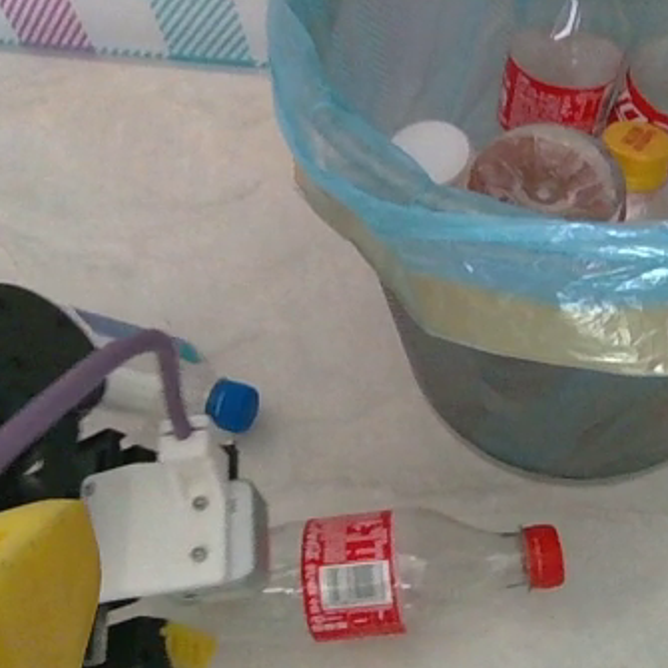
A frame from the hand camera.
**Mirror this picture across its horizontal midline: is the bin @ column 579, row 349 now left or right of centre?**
right

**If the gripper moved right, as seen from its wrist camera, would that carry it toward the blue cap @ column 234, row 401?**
no

